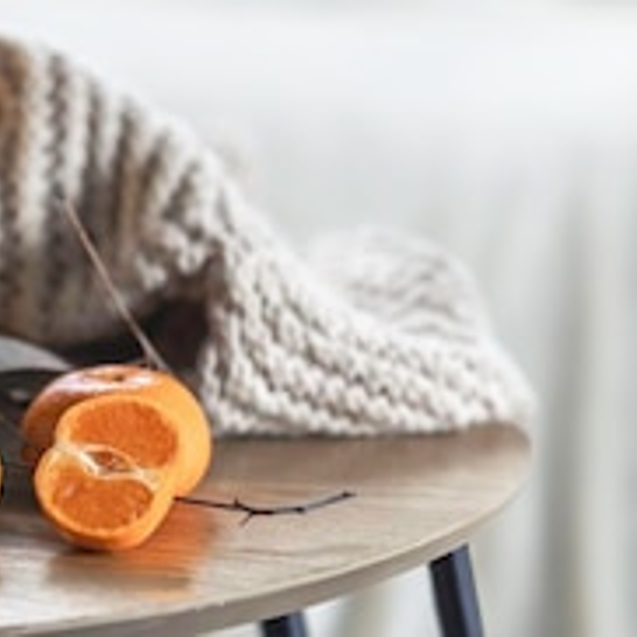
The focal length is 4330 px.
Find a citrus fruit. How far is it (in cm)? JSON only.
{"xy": [124, 386], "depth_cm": 128.5}
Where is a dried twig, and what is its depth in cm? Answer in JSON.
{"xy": [110, 288], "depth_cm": 138.0}
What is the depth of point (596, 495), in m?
1.824
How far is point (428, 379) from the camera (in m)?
1.398
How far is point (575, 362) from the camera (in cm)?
190.3
